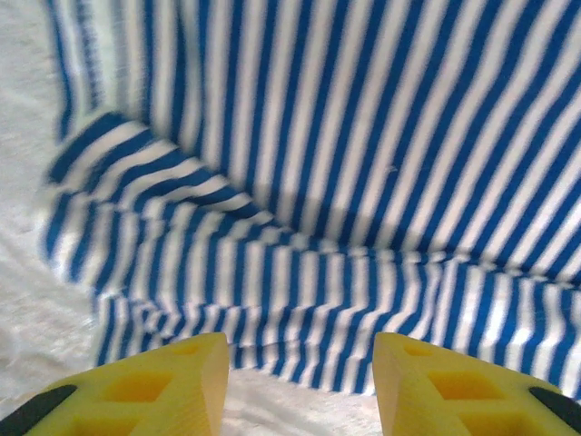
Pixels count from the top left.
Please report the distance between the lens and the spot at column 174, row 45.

0.109m

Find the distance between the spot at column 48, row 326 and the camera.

0.184m

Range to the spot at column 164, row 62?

0.112m

